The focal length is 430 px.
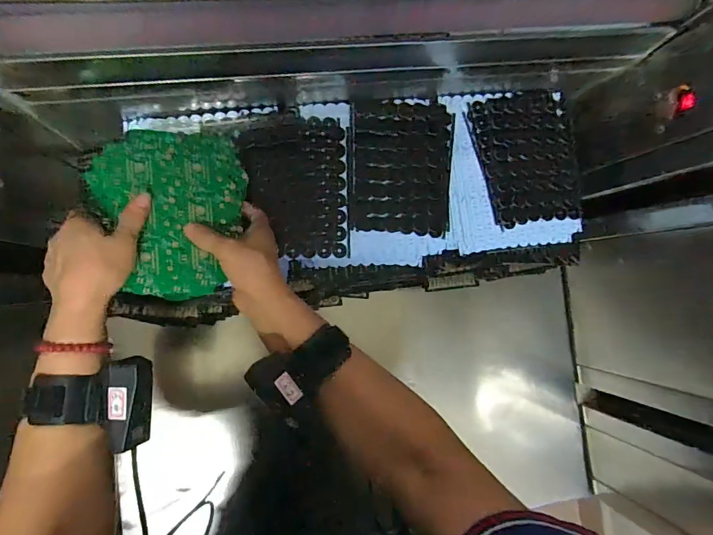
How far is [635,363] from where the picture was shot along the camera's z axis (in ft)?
2.104

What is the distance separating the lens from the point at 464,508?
13.49 inches

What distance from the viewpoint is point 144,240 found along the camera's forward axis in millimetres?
399

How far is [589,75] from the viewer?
0.587 meters

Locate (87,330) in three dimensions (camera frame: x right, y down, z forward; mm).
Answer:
(-221, 52, 330)

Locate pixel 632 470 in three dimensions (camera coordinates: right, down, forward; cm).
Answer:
(40.2, 29.8, 67.1)

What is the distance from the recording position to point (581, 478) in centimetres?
75.6

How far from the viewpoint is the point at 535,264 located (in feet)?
2.061

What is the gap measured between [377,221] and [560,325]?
40.8 centimetres

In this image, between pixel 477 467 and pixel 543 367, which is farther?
pixel 543 367

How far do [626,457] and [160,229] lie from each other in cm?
72.7

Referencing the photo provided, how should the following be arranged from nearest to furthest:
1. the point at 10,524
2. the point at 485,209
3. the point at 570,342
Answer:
1. the point at 10,524
2. the point at 485,209
3. the point at 570,342

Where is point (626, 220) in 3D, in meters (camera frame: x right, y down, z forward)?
(0.361, -0.064, 0.614)

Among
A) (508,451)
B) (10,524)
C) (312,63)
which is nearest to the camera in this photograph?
(10,524)

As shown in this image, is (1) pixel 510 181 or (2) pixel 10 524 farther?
(1) pixel 510 181

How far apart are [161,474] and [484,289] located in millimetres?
665

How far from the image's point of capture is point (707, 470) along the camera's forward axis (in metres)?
0.546

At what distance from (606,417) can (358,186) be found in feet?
1.753

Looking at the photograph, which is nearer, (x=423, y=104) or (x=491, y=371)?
(x=423, y=104)

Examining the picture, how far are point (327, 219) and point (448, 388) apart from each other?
0.558m

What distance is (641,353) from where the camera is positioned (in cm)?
62.4

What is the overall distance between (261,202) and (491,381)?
0.603 metres

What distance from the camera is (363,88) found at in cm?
52.4
